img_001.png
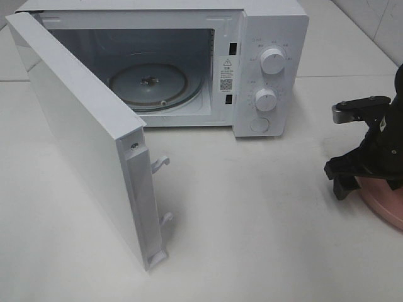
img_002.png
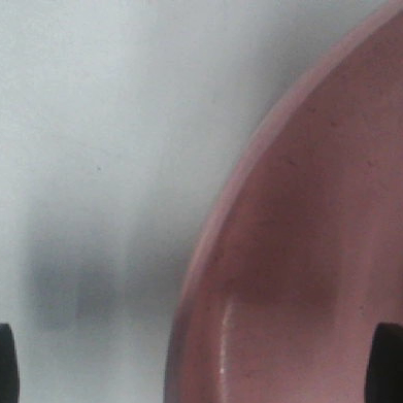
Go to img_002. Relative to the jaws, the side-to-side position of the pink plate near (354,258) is 1.8 inches to the right.
